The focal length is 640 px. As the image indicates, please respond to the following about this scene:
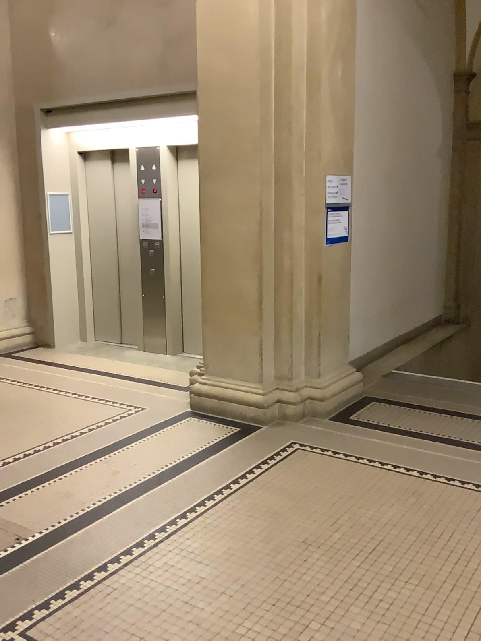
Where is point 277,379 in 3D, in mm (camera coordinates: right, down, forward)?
(279, 445, 4876)

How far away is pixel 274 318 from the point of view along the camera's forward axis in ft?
15.8

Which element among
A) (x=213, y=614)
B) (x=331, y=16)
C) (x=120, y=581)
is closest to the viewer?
(x=213, y=614)

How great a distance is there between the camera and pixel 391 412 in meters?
4.89

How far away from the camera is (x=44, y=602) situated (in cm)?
264

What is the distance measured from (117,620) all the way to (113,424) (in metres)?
2.29

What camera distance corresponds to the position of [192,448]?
4292mm

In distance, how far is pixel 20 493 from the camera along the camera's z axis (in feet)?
11.8

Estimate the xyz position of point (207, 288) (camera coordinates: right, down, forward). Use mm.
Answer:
(-253, -247, 4941)

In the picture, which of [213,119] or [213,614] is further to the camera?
[213,119]

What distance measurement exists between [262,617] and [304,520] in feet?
2.63

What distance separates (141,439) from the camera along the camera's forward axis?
4457mm

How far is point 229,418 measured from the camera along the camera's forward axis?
4881mm

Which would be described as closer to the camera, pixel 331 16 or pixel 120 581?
pixel 120 581

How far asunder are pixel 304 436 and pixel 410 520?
1.29 metres

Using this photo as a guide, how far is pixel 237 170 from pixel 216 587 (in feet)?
9.53

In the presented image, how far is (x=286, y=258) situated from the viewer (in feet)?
15.7

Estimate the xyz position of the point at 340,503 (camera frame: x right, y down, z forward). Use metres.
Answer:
(0.54, 0.98, 3.47)

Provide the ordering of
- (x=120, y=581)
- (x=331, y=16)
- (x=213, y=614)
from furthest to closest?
(x=331, y=16) > (x=120, y=581) > (x=213, y=614)

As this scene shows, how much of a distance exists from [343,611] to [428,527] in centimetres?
83

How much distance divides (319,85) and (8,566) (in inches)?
144

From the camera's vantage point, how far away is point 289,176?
4682 mm

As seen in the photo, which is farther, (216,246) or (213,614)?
(216,246)
